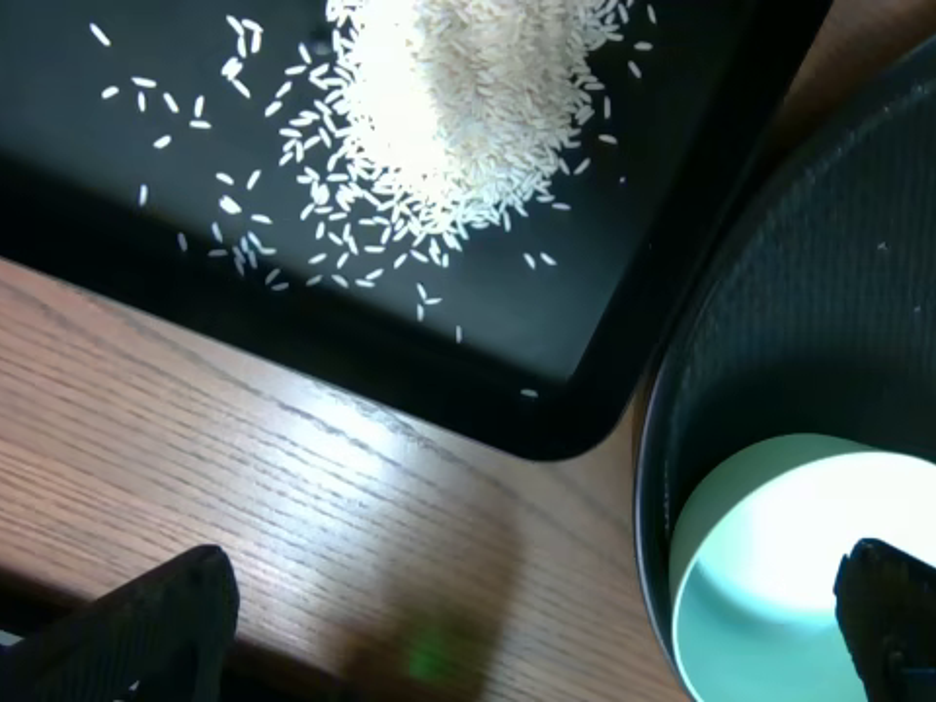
| the light-blue cup @ (804, 494) lateral side relative to the gripper | right |
| the light-blue cup @ (804, 494) approach-axis distance ahead of gripper (inches) | 5.2 |
